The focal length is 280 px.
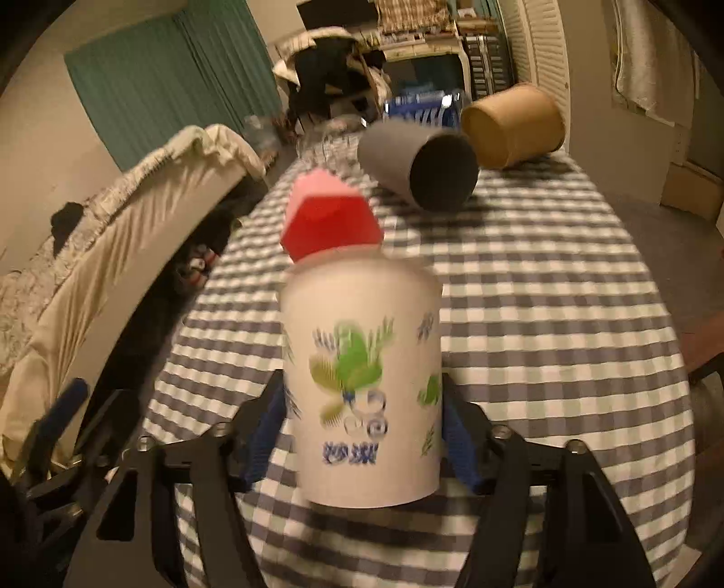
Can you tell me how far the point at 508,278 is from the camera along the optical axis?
15.8 centimetres

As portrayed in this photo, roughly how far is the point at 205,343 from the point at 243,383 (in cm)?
6.4

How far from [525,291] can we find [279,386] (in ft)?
0.47

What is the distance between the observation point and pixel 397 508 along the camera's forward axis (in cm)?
10.1

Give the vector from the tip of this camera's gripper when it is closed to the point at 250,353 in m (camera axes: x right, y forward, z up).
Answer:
(-0.078, 0.052, 0.003)

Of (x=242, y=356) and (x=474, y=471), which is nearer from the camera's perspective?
(x=474, y=471)

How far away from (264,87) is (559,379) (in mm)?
3465

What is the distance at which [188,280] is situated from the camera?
115.5 cm

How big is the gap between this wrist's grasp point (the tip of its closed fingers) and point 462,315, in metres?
0.07

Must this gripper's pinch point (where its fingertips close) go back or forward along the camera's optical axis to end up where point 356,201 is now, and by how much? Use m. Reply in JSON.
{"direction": "forward", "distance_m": 0.033}

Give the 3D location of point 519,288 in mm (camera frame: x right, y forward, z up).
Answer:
(96, 151, 9)

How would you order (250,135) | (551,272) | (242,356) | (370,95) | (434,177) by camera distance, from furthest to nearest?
1. (250,135)
2. (370,95)
3. (434,177)
4. (242,356)
5. (551,272)

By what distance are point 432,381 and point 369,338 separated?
0.03 m

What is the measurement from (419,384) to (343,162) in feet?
1.06

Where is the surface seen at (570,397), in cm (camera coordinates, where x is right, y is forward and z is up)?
(10.3, 10.4, -4.6)

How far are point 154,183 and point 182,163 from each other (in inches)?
7.09

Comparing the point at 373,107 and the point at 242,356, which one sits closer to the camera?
the point at 242,356

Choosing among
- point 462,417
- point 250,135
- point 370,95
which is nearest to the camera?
point 462,417

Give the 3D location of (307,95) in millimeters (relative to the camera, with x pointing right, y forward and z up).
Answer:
(-313, 1239, 1187)

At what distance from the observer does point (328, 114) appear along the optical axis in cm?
146.0

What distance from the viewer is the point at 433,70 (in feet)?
5.45

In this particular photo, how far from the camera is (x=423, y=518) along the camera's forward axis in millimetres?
94

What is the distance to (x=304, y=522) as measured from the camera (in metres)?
0.10

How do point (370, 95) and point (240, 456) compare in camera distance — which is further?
point (370, 95)

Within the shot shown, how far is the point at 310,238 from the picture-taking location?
17.1 cm

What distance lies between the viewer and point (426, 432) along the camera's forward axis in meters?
0.08

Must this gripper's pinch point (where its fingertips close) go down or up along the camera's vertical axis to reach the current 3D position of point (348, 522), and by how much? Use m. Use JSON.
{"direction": "down", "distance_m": 0.065}
